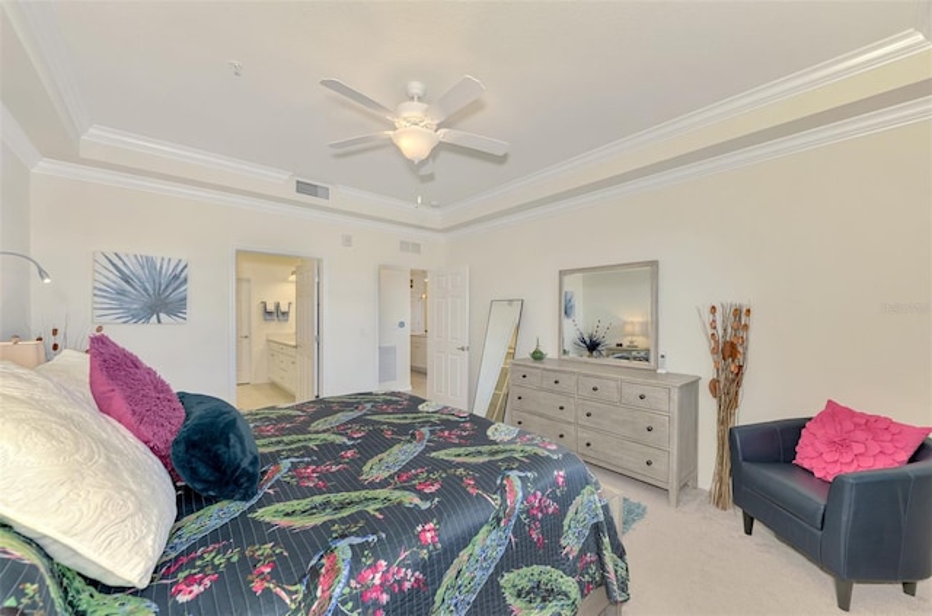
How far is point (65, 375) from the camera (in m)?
1.536
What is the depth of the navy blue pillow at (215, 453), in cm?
127.1
